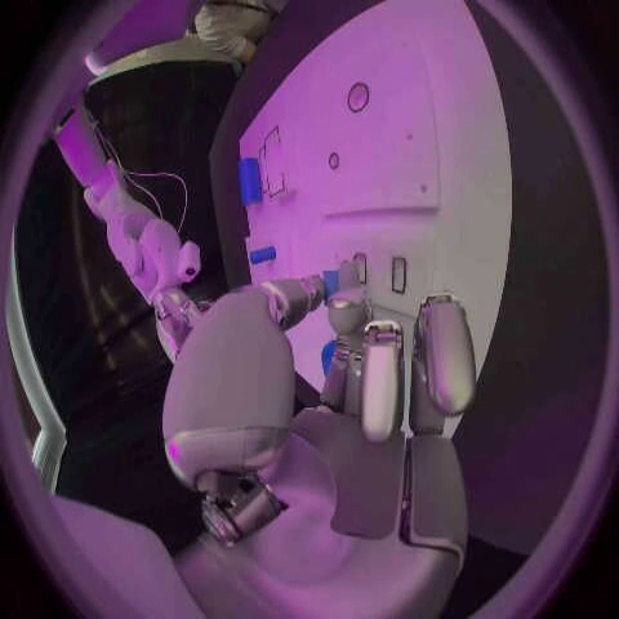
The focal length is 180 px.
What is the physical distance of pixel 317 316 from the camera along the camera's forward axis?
234mm

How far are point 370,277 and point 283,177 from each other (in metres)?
0.14

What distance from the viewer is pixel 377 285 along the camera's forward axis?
14.4 cm

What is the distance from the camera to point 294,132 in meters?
0.17

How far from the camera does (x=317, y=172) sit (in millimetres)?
159

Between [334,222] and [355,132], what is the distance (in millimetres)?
72

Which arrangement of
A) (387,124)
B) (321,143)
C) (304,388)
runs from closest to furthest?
(387,124) → (321,143) → (304,388)

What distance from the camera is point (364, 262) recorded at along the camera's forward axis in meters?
0.15

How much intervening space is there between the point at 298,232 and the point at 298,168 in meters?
0.06

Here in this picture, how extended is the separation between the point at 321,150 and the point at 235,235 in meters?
0.36

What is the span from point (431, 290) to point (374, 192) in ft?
0.24

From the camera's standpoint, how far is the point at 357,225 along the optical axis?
146 millimetres

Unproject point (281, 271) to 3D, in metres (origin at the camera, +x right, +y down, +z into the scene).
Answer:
(-0.046, -0.047, 0.262)

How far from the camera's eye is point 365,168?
11.9 cm

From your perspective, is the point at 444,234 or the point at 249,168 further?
the point at 249,168

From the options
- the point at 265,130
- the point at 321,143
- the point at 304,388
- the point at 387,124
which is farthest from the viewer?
the point at 304,388

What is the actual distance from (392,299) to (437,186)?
3.06 inches

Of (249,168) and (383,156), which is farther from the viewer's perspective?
(249,168)

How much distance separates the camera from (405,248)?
11.6 centimetres

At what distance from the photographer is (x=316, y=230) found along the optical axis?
18.7 cm

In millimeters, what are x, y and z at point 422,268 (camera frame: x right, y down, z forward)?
(80, -24, 110)

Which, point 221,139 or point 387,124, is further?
point 221,139

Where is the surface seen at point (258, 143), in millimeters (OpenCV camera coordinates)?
(-87, -216, 228)
